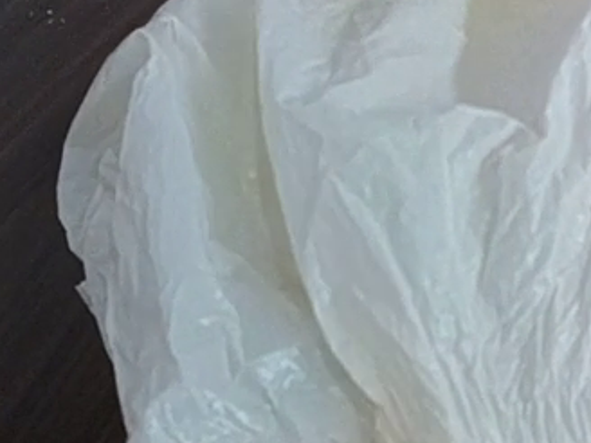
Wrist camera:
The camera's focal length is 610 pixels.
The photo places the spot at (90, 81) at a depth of 30 cm.
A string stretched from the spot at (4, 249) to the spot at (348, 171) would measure 21 cm.
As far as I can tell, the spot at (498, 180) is 11 cm from the camera.
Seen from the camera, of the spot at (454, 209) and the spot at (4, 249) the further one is the spot at (4, 249).
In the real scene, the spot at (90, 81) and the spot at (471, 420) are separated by 27 cm, point to point.
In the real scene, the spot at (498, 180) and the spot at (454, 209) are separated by 1 cm, point to point.
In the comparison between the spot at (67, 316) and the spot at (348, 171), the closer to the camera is the spot at (348, 171).
